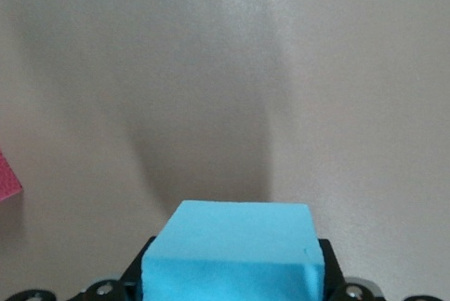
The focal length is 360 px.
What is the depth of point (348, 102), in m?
0.22
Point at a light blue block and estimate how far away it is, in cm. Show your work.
Pixel: (233, 270)
Edge pixels: (142, 274), (324, 274)
Span in the image = 324 - 142 = 182 px
Physical span ≈ 6.3 cm
Depth = focal length * physical span / span in the image = 360 * 6.3 / 182 = 12.5 cm
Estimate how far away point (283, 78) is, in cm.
22.0
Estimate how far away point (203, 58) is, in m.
0.22
